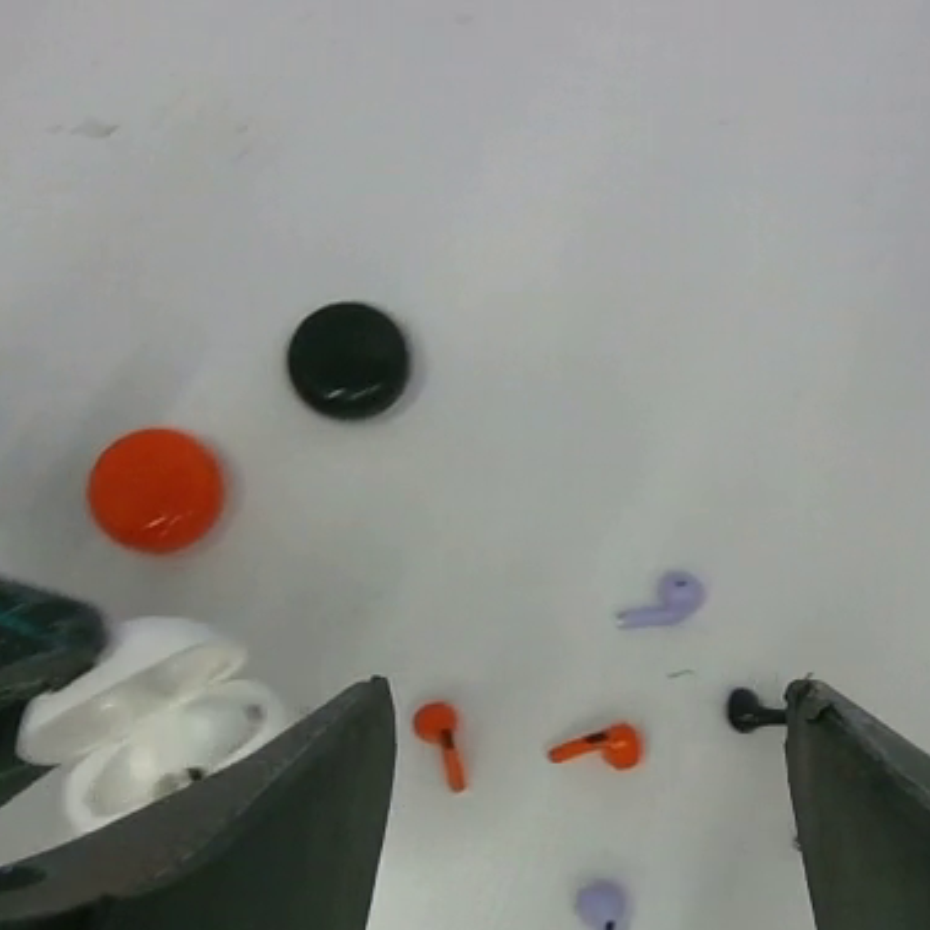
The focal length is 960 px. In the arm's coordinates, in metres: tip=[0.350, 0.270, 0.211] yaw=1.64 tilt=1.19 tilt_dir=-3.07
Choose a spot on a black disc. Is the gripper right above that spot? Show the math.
Black disc: pixel (347, 359)
Going straight down, the gripper lands at: (600, 806)
Gap right in the image ~ -0.097 m
Gap up in the image ~ 0.168 m
Image right, in the arm's axes = (cos(yaw), sin(yaw)) = (cos(1.64), sin(1.64)) = (-0.069, 0.998)
Image up, in the arm's axes = (-sin(yaw), cos(yaw)) = (-0.998, -0.069)
Move = gap right * image right + gap up * image up = -0.097 * (-0.069, 0.998) + 0.168 * (-0.998, -0.069) = (-0.161, -0.108) m
New position = tip + move = (0.350, 0.270) + (-0.161, -0.108) = (0.189, 0.162) m
Length of the move = sqrt((-0.161)**2 + (-0.108)**2) = 0.194 m
Lined up (within 0.02 m)? 0.194 >= 0.02, so no
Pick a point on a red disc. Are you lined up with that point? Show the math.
Red disc: pixel (155, 487)
Going straight down, the gripper lands at: (600, 806)
Gap right in the image ~ -0.164 m
Gap up in the image ~ 0.116 m
Image right, in the arm's axes = (cos(yaw), sin(yaw)) = (cos(1.64), sin(1.64)) = (-0.069, 0.998)
Image up, in the arm's axes = (-sin(yaw), cos(yaw)) = (-0.998, -0.069)
Move = gap right * image right + gap up * image up = -0.164 * (-0.069, 0.998) + 0.116 * (-0.998, -0.069) = (-0.104, -0.172) m
New position = tip + move = (0.350, 0.270) + (-0.104, -0.172) = (0.246, 0.098) m
Length of the move = sqrt((-0.104)**2 + (-0.172)**2) = 0.201 m
Lined up (within 0.02 m)? 0.201 >= 0.02, so no
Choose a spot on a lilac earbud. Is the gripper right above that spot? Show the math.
Lilac earbud: pixel (680, 592)
Going straight down, the gripper lands at: (600, 806)
Gap right in the image ~ 0.030 m
Gap up in the image ~ 0.076 m
Image right, in the arm's axes = (cos(yaw), sin(yaw)) = (cos(1.64), sin(1.64)) = (-0.069, 0.998)
Image up, in the arm's axes = (-sin(yaw), cos(yaw)) = (-0.998, -0.069)
Move = gap right * image right + gap up * image up = 0.030 * (-0.069, 0.998) + 0.076 * (-0.998, -0.069) = (-0.078, 0.025) m
New position = tip + move = (0.350, 0.270) + (-0.078, 0.025) = (0.272, 0.295) m
Length of the move = sqrt((-0.078)**2 + 0.025**2) = 0.082 m
Lined up (within 0.02 m)? 0.082 >= 0.02, so no
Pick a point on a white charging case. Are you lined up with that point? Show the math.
White charging case: pixel (163, 715)
Going straight down, the gripper lands at: (600, 806)
Gap right in the image ~ -0.092 m
Gap up in the image ~ 0.007 m
Image right, in the arm's axes = (cos(yaw), sin(yaw)) = (cos(1.64), sin(1.64)) = (-0.069, 0.998)
Image up, in the arm's axes = (-sin(yaw), cos(yaw)) = (-0.998, -0.069)
Move = gap right * image right + gap up * image up = -0.092 * (-0.069, 0.998) + 0.007 * (-0.998, -0.069) = (-0.001, -0.092) m
New position = tip + move = (0.350, 0.270) + (-0.001, -0.092) = (0.349, 0.178) m
Length of the move = sqrt((-0.001)**2 + (-0.092)**2) = 0.092 m
Lined up (within 0.02 m)? 0.092 >= 0.02, so no
